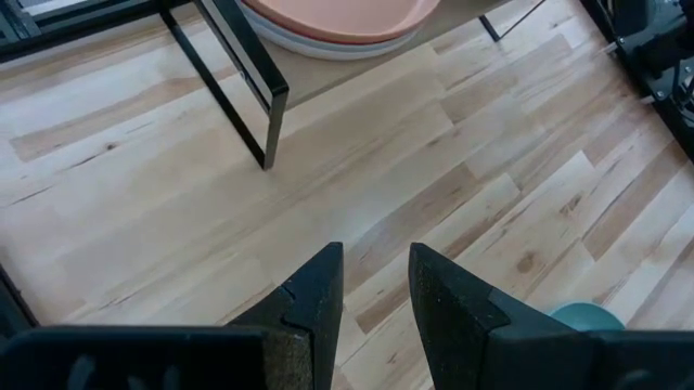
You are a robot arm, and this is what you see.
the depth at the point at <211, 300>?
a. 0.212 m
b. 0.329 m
b
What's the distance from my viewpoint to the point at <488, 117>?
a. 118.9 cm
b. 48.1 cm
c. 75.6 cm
b
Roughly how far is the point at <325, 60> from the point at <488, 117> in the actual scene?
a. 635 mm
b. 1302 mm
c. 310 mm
c
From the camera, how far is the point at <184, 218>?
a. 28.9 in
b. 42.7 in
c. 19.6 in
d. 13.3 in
d
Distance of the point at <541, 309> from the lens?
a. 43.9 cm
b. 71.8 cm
a
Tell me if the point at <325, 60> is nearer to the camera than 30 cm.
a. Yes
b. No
a
